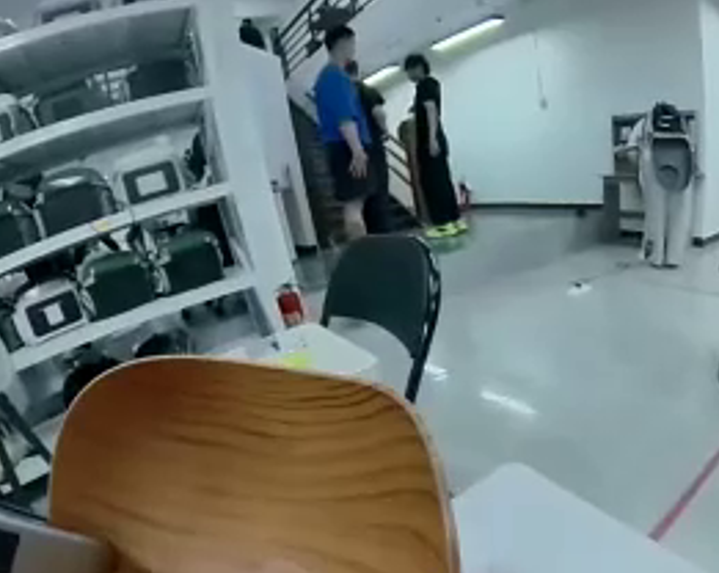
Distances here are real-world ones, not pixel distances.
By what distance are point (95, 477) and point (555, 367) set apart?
184.1cm

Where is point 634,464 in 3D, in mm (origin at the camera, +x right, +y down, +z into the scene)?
(825, 519, 999)

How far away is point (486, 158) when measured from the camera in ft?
18.38

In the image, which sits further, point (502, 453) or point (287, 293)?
point (287, 293)

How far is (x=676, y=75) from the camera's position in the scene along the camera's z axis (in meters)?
3.09

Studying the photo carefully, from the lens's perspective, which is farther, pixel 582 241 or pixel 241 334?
pixel 582 241

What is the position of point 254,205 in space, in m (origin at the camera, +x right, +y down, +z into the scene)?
(-0.564, -0.441, 2.326)

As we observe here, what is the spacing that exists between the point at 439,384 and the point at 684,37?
392.3 centimetres

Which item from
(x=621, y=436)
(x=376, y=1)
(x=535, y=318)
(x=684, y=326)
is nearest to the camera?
(x=621, y=436)

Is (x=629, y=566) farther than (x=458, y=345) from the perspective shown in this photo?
No

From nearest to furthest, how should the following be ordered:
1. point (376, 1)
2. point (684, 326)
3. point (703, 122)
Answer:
point (684, 326)
point (703, 122)
point (376, 1)

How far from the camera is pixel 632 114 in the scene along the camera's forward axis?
11.776 ft

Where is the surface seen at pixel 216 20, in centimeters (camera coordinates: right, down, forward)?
(-76.0, -135.5, 206.0)

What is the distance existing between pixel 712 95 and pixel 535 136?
2.09m

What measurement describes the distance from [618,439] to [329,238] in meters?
4.00

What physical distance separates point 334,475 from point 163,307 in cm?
191.9

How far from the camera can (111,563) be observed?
15.9 cm

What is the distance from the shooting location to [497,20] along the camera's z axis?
14.125ft

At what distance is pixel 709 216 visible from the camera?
319.7 cm

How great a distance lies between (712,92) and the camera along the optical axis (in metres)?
2.96

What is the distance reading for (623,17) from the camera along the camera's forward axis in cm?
340.6

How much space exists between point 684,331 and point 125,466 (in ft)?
7.61

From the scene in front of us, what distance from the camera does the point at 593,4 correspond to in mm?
3656
